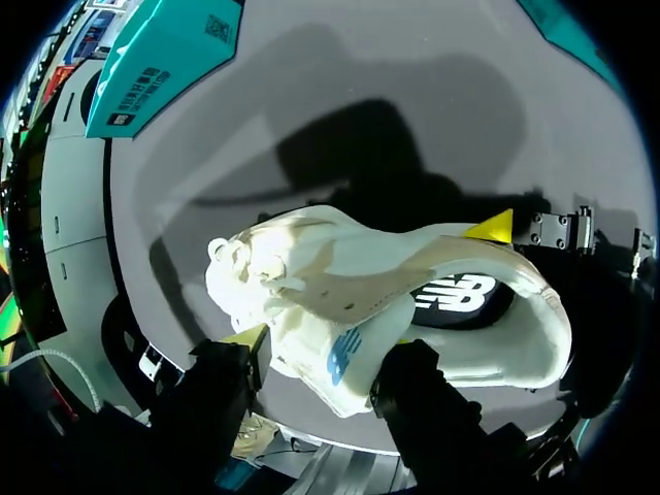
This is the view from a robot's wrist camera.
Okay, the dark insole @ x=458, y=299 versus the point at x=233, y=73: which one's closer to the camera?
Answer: The dark insole @ x=458, y=299
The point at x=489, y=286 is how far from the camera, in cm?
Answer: About 11.4 cm
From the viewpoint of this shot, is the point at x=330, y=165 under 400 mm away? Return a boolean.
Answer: True
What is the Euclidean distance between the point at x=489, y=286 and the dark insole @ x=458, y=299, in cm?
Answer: About 2.4 cm
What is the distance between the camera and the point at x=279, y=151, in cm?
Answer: About 19.4 cm
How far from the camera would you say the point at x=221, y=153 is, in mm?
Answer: About 222 mm
